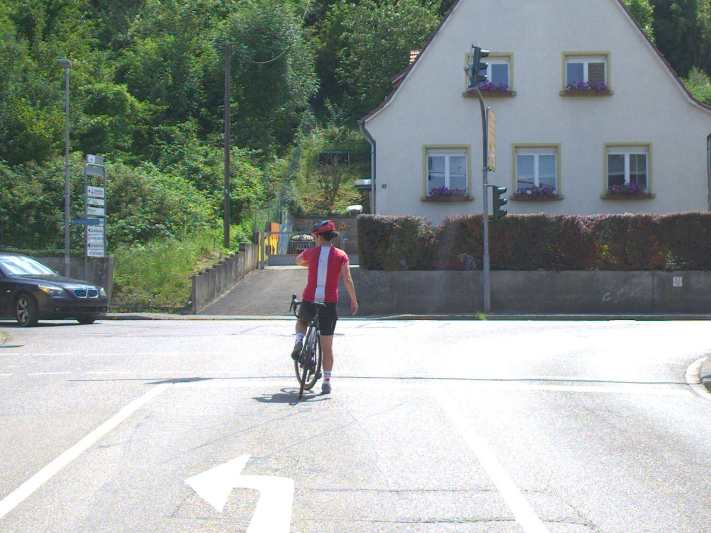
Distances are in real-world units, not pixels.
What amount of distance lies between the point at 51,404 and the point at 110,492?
17.2 feet

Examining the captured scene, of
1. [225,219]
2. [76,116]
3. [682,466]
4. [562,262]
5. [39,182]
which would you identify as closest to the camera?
[682,466]

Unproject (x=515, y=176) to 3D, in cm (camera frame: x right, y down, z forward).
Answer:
(457, -255, 4582)

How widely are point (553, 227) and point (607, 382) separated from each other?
2359 cm

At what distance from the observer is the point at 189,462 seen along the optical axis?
10.8 metres

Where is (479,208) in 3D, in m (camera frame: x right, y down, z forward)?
(3.56, -1.66, 45.89)

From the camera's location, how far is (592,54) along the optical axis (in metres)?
45.8

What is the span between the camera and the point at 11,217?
144 ft

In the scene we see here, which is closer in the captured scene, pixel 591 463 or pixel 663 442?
pixel 591 463

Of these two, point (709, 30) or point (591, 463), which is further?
point (709, 30)

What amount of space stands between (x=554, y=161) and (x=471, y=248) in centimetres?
672

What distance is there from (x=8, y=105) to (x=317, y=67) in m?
21.0

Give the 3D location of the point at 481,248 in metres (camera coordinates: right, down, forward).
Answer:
(3.19, -0.46, 40.56)

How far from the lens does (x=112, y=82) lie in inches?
2226

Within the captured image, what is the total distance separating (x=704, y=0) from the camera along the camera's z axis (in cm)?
7426

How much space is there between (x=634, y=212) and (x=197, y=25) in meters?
29.3

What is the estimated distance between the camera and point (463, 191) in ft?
150

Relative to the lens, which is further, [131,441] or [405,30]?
[405,30]

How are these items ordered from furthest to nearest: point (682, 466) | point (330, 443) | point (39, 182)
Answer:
point (39, 182), point (330, 443), point (682, 466)

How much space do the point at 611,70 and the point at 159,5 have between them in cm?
3192

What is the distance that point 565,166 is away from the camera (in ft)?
152

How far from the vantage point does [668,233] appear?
39974 millimetres

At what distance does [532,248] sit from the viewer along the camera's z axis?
4038 cm
